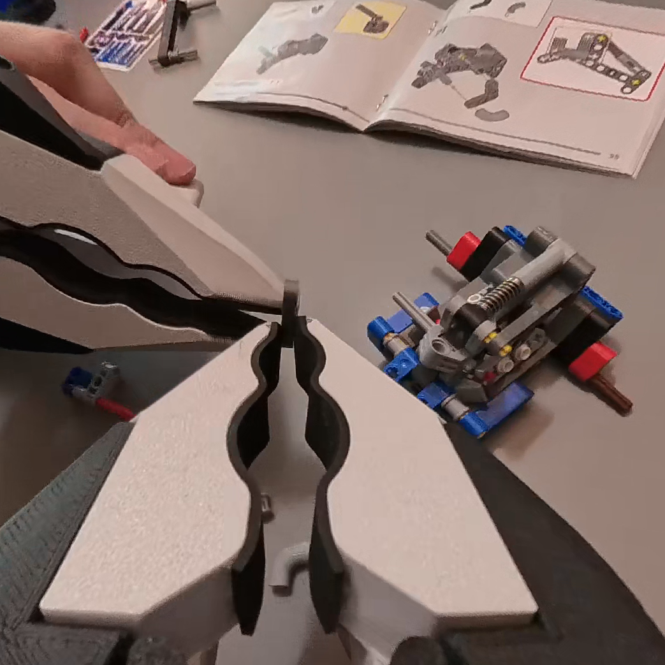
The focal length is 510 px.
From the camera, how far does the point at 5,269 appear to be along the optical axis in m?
0.15

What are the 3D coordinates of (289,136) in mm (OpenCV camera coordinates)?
(-28, -115, 315)

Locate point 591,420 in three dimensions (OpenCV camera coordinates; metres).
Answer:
(0.092, 0.033, 0.193)

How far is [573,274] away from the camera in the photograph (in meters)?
0.18

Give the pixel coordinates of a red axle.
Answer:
(115, 410)

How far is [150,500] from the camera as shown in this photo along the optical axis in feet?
0.24

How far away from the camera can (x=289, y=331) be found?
141 mm

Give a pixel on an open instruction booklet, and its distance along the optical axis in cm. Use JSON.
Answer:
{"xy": [458, 75], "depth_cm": 28.7}

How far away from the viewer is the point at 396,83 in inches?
12.18

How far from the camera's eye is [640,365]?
20.0 cm

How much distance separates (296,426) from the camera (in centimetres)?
21.7

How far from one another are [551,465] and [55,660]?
0.570 ft

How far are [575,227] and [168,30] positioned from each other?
1.067 ft

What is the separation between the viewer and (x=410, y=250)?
25.1 cm

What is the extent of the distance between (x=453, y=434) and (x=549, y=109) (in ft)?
0.76
